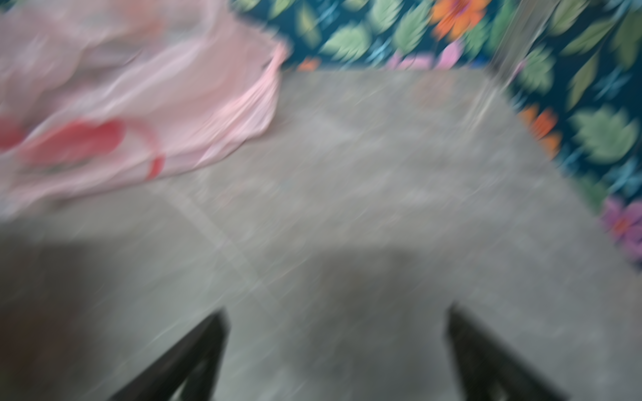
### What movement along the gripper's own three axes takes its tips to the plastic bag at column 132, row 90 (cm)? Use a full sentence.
The plastic bag at column 132, row 90 is 15.1 centimeters to the left, 7.6 centimeters up and 12.5 centimeters forward.

